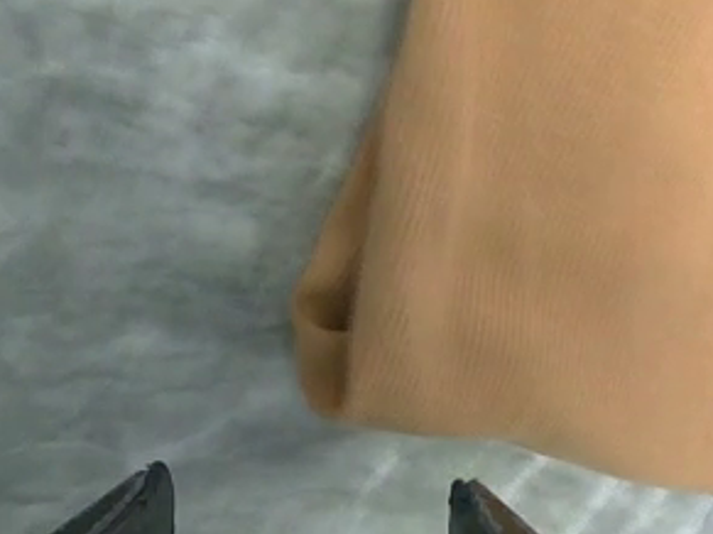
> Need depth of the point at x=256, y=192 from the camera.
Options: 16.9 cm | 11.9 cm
16.9 cm
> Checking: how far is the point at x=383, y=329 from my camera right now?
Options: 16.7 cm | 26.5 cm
16.7 cm
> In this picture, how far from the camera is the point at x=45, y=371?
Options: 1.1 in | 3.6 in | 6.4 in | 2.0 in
6.4 in
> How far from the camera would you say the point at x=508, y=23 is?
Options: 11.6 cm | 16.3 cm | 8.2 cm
16.3 cm
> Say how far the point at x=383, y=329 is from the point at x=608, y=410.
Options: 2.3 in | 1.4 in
2.3 in
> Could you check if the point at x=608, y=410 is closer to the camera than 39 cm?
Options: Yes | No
Yes
